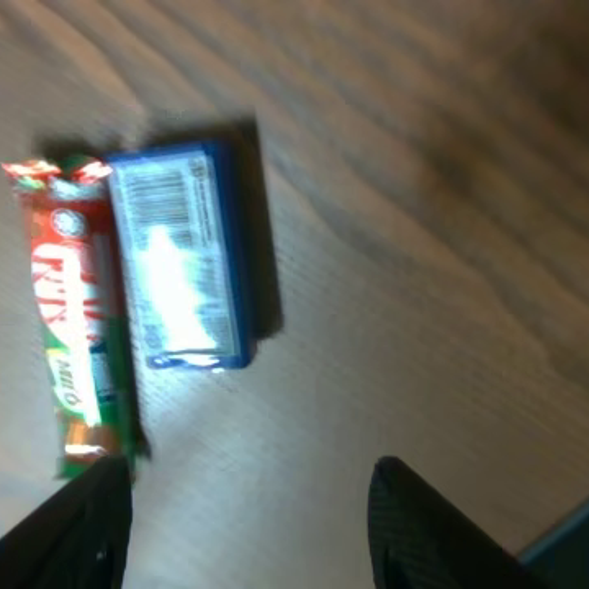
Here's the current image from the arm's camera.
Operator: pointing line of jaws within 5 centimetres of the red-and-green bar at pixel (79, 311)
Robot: No.
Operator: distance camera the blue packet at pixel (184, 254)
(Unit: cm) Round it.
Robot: Approximately 17 centimetres.
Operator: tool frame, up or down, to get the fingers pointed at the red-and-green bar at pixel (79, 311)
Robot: Down.
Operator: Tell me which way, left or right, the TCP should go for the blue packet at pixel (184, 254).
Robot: Left.
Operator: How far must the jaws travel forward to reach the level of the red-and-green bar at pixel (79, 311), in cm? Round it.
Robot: Approximately 11 centimetres.
